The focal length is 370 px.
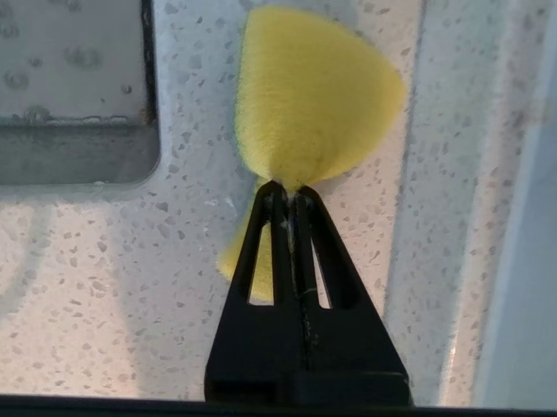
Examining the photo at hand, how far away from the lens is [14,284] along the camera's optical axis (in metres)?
0.134

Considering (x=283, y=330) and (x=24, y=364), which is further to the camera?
(x=24, y=364)

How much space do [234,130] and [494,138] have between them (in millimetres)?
91

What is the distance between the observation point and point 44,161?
0.141 meters

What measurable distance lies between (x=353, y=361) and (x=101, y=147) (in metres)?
0.126

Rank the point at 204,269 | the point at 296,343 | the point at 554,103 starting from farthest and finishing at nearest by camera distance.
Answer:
the point at 204,269 > the point at 554,103 > the point at 296,343

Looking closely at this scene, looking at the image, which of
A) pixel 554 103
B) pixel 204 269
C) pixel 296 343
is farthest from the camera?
pixel 204 269

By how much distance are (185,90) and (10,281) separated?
9.9 cm

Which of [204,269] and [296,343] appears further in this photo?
[204,269]

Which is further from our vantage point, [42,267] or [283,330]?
[42,267]

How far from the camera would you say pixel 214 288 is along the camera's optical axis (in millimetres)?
157

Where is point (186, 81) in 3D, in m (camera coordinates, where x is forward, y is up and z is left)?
(0.138, 0.048, 0.035)

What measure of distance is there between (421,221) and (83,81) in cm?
14.7

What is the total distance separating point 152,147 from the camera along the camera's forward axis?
0.148 metres

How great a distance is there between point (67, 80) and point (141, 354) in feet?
0.384

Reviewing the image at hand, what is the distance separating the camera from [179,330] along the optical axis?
0.513ft

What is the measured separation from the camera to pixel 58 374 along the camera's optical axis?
14.6 centimetres

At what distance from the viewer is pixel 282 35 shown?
4.92 inches

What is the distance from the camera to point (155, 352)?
0.510 feet

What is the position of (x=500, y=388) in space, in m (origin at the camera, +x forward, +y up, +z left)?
(0.141, -0.067, -0.082)

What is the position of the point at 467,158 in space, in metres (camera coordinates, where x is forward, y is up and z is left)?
(0.132, 0.017, -0.065)

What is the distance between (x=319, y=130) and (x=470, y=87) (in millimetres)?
52

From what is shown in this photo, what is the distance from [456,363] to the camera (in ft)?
0.486
